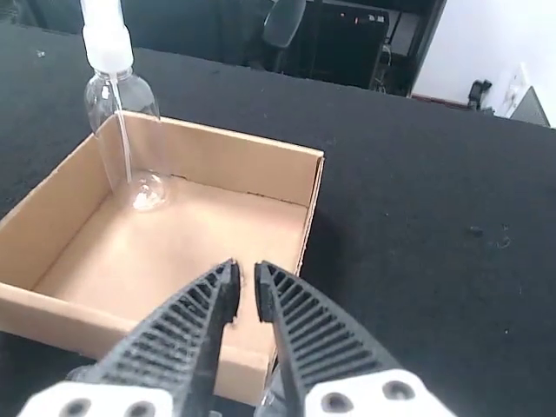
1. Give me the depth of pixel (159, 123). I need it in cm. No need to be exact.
26 centimetres.
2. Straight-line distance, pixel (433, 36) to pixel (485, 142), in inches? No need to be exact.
44 inches.
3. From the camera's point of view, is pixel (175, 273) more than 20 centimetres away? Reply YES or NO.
YES.
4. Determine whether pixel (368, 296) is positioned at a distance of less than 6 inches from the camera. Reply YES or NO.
NO.
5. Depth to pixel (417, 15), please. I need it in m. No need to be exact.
1.31 metres.
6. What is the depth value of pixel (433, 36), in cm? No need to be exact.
129 centimetres.
